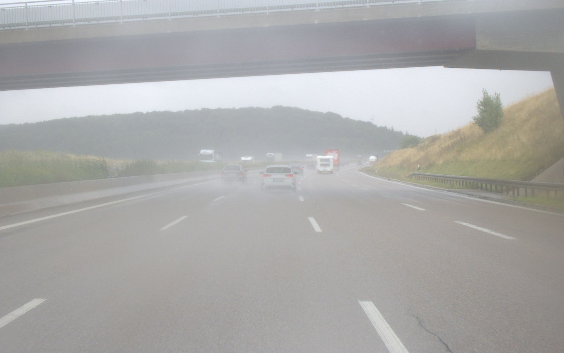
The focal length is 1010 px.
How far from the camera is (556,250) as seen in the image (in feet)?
57.4

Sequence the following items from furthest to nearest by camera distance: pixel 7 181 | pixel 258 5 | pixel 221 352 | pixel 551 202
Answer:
1. pixel 258 5
2. pixel 551 202
3. pixel 7 181
4. pixel 221 352

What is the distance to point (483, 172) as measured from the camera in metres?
73.5

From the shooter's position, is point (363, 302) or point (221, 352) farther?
point (363, 302)

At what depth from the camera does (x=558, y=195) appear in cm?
4134

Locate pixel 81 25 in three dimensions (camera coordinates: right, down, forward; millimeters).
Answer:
(-9144, -6728, 46237)

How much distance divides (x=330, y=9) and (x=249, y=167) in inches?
1057

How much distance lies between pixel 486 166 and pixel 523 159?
10.2 m

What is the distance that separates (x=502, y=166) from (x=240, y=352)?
63.8 metres

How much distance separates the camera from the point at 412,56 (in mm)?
48551

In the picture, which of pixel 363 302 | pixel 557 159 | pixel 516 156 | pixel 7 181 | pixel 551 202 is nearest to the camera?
pixel 363 302

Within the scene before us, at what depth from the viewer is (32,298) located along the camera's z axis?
11.2 meters

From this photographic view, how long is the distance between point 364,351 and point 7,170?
76.6 ft

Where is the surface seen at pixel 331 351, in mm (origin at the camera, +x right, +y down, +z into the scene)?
(409, 1418, 8067)

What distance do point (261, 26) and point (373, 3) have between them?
509 cm

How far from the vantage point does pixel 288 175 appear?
49157mm

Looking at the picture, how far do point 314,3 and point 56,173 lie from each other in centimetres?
1625

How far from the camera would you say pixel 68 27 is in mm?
46206

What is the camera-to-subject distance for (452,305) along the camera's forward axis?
10.8 metres

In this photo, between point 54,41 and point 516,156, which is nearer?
point 54,41

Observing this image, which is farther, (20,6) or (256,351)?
(20,6)

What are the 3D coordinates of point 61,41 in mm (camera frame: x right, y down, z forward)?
(-10293, -6163, 47469)

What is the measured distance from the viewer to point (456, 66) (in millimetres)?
54539
